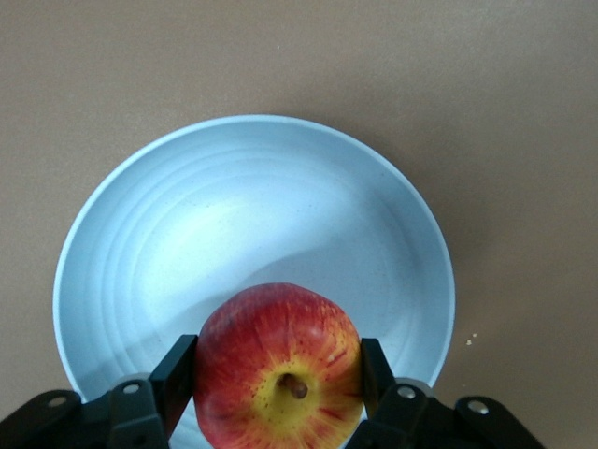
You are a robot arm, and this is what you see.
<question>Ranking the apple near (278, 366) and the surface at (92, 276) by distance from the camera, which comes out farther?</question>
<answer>surface at (92, 276)</answer>
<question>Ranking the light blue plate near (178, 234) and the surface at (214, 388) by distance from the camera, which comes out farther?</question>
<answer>light blue plate near (178, 234)</answer>
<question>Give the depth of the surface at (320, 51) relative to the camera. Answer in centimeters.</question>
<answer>18.4</answer>
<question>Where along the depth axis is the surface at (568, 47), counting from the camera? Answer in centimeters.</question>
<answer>19.4</answer>
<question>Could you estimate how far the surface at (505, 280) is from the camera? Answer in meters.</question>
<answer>0.216</answer>
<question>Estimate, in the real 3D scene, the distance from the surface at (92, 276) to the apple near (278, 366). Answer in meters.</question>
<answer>0.113</answer>
